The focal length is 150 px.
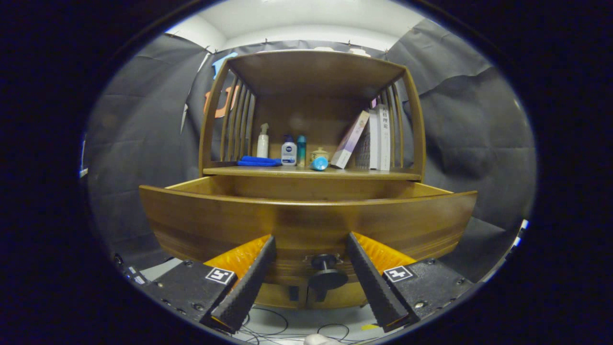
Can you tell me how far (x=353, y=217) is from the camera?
0.14 m

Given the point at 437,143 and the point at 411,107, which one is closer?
the point at 411,107

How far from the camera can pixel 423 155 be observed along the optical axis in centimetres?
30.6

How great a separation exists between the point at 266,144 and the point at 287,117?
0.17m

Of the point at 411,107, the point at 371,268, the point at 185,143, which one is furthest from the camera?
the point at 185,143

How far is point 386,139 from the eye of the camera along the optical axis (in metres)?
0.47

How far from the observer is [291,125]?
64.4cm

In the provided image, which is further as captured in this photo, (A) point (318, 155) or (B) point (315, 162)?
(A) point (318, 155)

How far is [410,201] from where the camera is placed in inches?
5.67

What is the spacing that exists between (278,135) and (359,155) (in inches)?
13.98

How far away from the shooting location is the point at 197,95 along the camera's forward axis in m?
0.79

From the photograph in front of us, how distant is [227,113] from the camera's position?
0.39 m

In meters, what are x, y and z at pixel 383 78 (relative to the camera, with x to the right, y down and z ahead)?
(0.251, -0.383, 0.384)

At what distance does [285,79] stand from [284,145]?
1.010 feet

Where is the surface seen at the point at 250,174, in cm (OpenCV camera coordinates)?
(-12.6, 0.0, 30.5)

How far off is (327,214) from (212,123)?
377 mm

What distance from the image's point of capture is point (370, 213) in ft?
0.47

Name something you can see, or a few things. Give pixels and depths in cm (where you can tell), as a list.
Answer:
- spray bottle (262, 141): 59.9 cm
- small jar (319, 154)
- countertop (306, 172): 31.8 cm
- teal bottle (301, 150): 63.2 cm
- folded blue cloth (258, 162): 50.6 cm
- dark round knob (327, 272)
